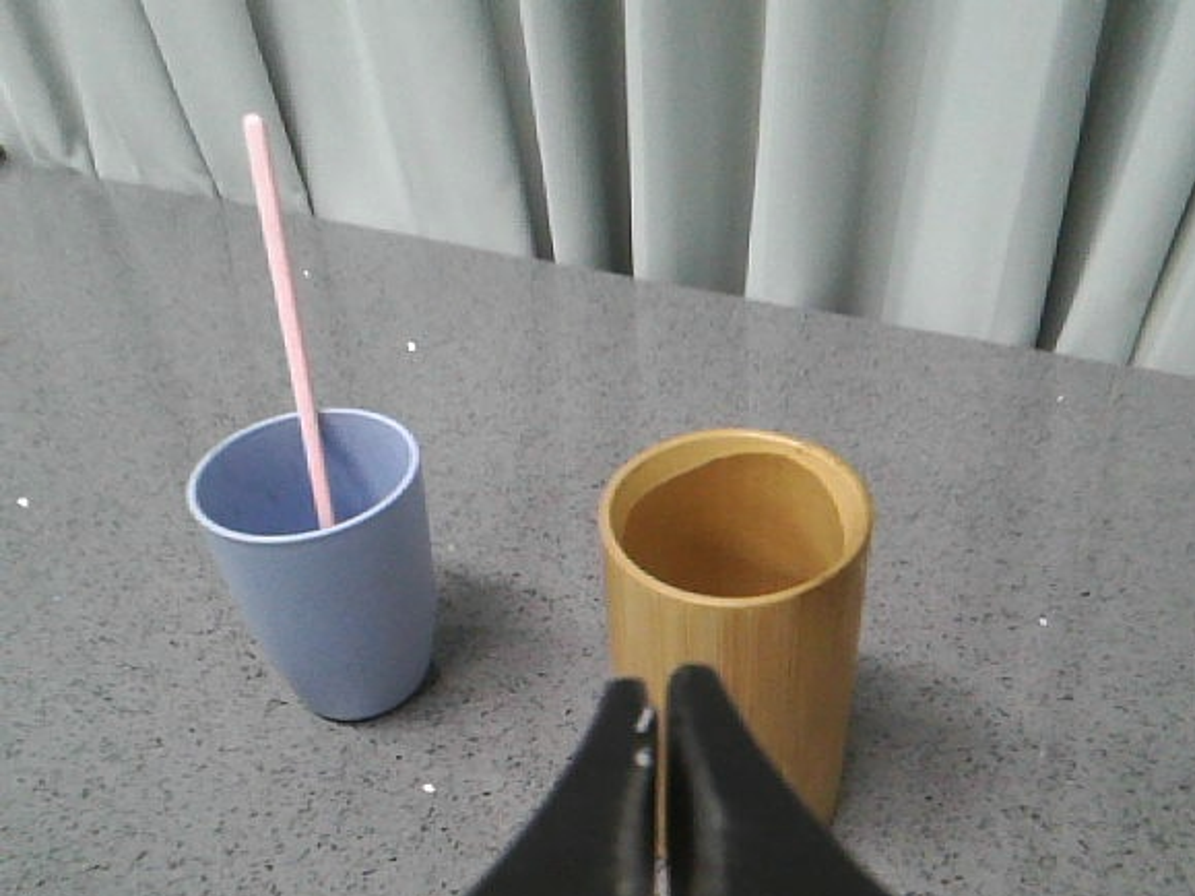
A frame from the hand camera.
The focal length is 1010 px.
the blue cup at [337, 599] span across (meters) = 0.071
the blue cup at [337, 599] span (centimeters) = 11.8
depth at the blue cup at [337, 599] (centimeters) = 34.7
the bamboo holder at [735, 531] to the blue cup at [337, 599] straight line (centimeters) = 13.7
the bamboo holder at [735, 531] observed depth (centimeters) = 34.3
